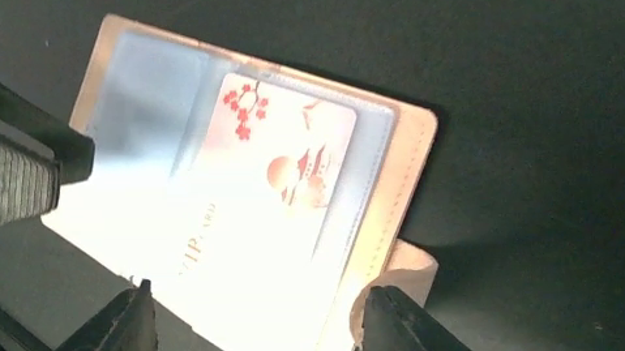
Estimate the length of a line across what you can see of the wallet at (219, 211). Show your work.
Physical size ≈ 10.3 cm
Edges: (180, 317), (274, 63)
Size in pixels = √((274 - 180)² + (317 - 63)²) = 271 px
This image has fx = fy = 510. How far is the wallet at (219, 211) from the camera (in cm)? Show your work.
Depth = focal length × physical size / size in pixels = 510 × 10.3 / 271 = 19.4 cm
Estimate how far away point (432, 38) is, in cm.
16.2
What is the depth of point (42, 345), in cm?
24.3
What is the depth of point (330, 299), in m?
0.17
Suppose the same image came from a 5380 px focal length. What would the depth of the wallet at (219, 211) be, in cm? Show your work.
Depth = focal length × physical size / size in pixels = 5380 × 10.3 / 271 = 204.5 cm
